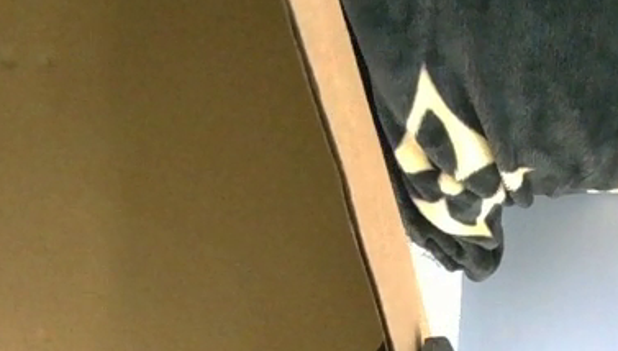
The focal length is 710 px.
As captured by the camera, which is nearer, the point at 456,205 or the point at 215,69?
the point at 215,69

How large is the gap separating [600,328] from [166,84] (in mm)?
495

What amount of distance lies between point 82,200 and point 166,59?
0.040m

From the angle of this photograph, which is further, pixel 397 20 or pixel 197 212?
pixel 397 20

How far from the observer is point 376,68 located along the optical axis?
43.2cm

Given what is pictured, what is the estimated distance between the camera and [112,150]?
6.88 inches

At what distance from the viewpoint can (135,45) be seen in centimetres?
16.8

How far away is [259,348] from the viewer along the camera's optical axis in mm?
170

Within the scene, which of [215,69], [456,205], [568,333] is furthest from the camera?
[568,333]

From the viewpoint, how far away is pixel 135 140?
0.173m

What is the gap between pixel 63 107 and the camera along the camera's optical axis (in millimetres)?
176

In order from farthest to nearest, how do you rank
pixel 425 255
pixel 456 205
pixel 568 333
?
pixel 568 333
pixel 425 255
pixel 456 205

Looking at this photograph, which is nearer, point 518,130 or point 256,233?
point 256,233

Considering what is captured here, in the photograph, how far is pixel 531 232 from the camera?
2.015 ft

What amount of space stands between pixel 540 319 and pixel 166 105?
494mm

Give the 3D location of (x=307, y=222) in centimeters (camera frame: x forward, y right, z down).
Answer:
(16.5, 0.0, 1.1)

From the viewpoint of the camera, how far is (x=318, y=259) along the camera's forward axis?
165 mm

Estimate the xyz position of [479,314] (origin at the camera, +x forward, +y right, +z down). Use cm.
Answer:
(61.3, 15.2, 12.3)

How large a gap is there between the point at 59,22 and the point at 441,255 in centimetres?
40.8

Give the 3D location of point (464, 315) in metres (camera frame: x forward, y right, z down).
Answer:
(0.617, 0.140, 0.125)

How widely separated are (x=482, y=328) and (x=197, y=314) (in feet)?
1.575

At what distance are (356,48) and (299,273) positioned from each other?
306 mm

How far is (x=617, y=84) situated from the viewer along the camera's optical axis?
396mm
